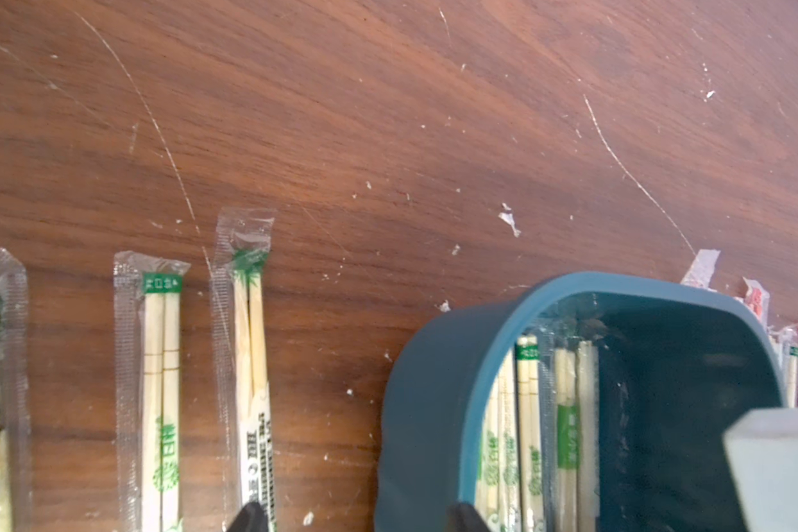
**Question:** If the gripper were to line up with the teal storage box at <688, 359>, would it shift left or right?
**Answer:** The teal storage box at <688, 359>? right.

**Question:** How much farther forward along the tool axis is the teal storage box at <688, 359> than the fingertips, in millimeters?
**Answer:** I'd say 98 millimeters.

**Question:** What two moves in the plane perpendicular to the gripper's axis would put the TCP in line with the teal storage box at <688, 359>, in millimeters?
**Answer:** Move the gripper 156 millimeters to the right and 40 millimeters down.

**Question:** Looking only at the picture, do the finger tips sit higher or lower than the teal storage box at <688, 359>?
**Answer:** The finger tips are lower in the picture.

